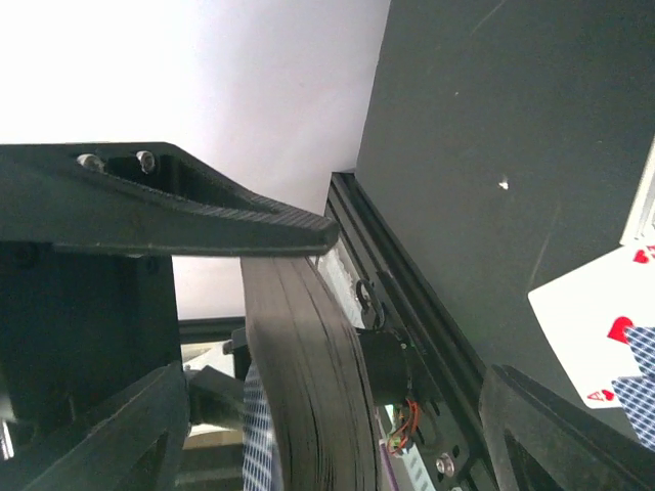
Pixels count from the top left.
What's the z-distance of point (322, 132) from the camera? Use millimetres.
Estimated at 545 millimetres.

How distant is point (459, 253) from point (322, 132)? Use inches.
It's about 12 inches.

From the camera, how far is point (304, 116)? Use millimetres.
525 millimetres.

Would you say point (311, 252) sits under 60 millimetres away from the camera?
no

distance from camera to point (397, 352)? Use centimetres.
I'd say 34 centimetres.

